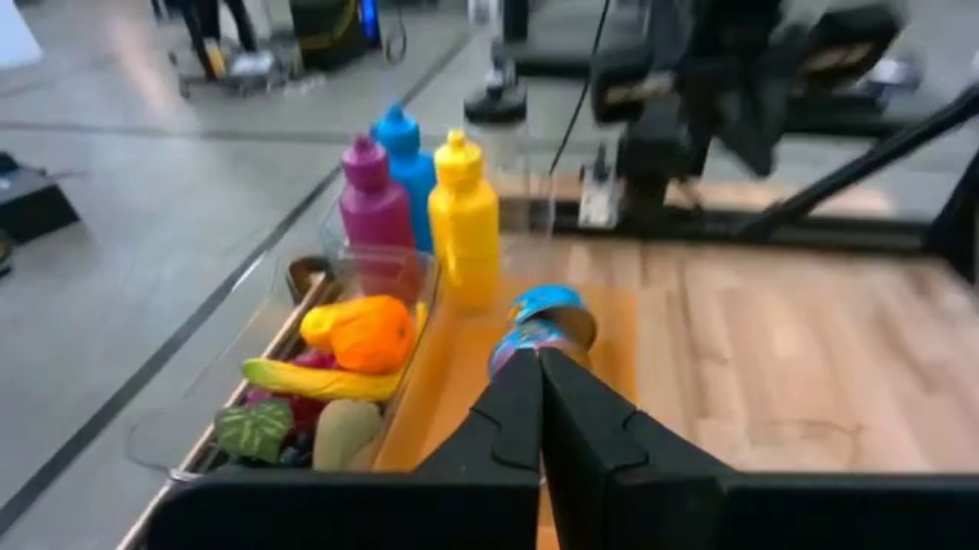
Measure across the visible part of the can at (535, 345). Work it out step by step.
True size ≈ 7.1 cm
Endpoints: (494, 350), (576, 342)
Size in the image = sqrt((576 - 494)^2 + (350 - 342)^2) = 82 px
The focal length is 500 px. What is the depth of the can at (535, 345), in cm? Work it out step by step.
Depth = focal length * true size / size in the image = 500 * 7.1 / 82 = 43.3 cm
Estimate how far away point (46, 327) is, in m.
1.943
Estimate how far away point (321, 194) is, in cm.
271.5
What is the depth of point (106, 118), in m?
3.763
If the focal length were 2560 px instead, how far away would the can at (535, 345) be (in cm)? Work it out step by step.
Depth = focal length * true size / size in the image = 2560 * 7.1 / 82 = 221.7 cm
